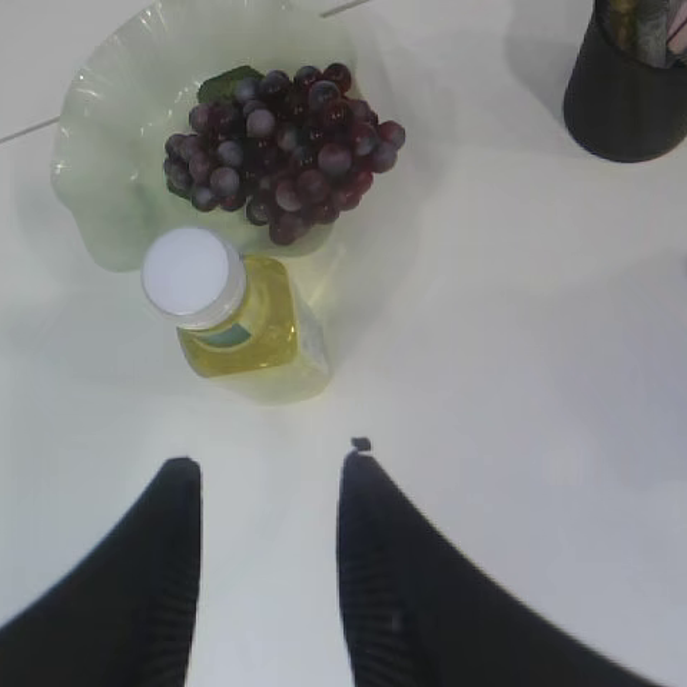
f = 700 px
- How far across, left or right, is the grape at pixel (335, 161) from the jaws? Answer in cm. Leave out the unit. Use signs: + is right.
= +4
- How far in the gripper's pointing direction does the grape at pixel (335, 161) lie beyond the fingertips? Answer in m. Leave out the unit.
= 0.30
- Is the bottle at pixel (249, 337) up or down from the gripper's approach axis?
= down
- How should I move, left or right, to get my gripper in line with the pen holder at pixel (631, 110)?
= right
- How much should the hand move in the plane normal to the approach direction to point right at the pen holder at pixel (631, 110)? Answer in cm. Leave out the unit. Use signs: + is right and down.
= [+21, -4]
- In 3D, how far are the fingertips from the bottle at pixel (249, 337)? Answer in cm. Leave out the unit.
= 21
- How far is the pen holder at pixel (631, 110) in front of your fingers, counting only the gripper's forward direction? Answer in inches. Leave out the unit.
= 13
